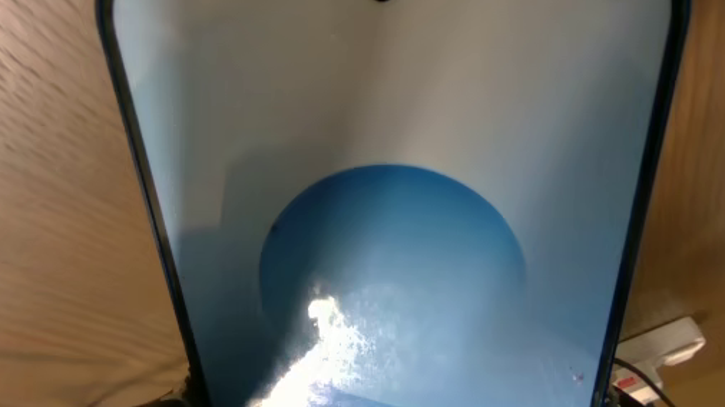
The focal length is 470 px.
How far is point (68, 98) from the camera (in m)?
0.123
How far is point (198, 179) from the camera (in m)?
0.071
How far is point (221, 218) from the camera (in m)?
0.074
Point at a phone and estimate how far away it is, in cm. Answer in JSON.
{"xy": [394, 139], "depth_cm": 6.8}
